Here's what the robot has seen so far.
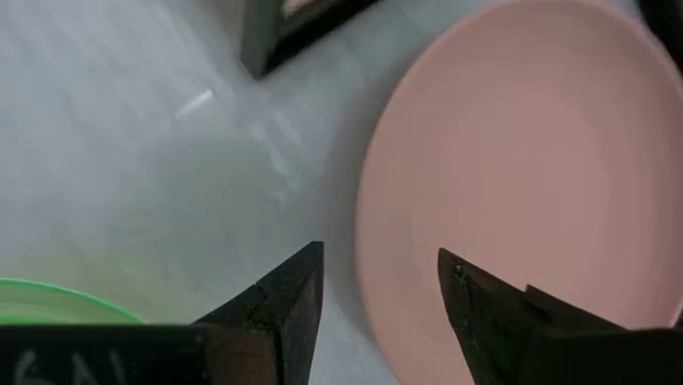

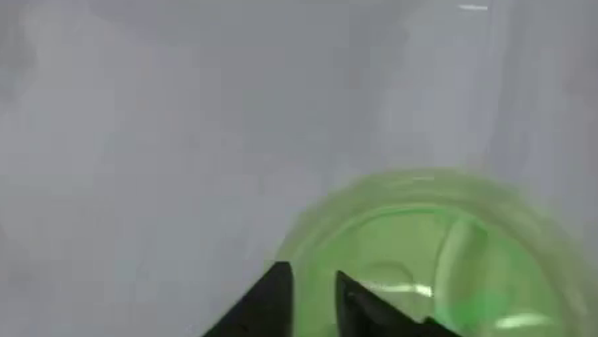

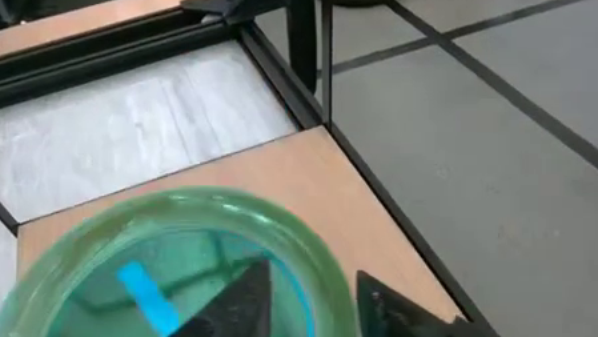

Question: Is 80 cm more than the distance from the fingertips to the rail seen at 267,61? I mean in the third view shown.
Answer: Yes

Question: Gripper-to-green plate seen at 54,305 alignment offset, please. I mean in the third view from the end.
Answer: You point straight at the green plate seen at 54,305 after moving 11.3 cm left and 2.4 cm down.

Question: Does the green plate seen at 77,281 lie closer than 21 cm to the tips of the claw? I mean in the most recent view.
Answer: Yes

